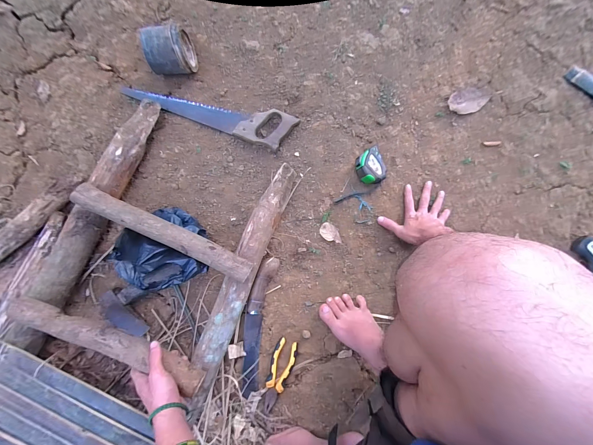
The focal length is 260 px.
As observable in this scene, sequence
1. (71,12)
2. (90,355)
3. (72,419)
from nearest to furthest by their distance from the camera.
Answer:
(72,419) → (90,355) → (71,12)

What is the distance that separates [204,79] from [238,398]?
0.750 m

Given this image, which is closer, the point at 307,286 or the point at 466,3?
the point at 307,286

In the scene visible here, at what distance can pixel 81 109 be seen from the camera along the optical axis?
62.2 centimetres

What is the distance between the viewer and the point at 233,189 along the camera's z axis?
0.621 metres

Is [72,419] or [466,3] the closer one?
[72,419]

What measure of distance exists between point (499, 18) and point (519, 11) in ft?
0.175

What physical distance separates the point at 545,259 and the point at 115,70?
84.9 centimetres

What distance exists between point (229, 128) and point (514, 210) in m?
0.715

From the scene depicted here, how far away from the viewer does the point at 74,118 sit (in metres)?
0.617

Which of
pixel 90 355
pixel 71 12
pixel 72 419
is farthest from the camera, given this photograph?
pixel 71 12

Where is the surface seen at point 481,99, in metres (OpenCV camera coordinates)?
(0.472, -0.313, 0.668)

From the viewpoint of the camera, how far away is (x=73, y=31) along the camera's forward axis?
650 mm

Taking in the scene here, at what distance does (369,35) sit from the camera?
0.656 metres

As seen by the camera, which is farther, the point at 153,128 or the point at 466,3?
the point at 466,3

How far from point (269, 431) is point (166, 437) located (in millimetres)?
255

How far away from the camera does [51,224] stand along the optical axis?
0.568 m

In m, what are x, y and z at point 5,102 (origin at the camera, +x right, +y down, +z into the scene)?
(-0.707, -0.291, 0.631)

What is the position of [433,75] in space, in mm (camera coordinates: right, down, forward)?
(354, -381, 676)

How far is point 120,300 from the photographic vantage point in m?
0.573

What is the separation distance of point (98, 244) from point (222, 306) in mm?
329

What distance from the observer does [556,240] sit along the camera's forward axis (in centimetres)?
62.6

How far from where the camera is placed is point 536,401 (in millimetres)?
108
